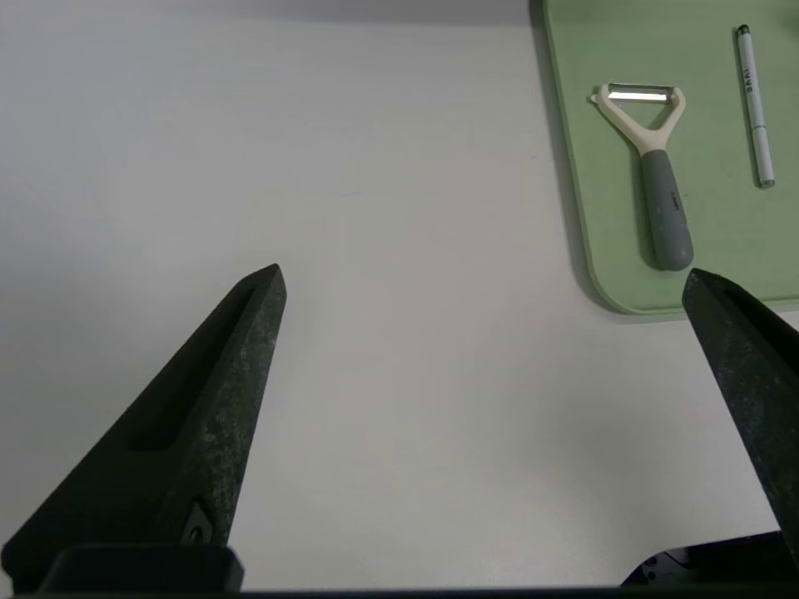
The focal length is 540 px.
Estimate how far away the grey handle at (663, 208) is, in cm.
37.6
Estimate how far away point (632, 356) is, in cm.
34.6
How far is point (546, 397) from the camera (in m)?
0.329
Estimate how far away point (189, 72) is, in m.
0.339
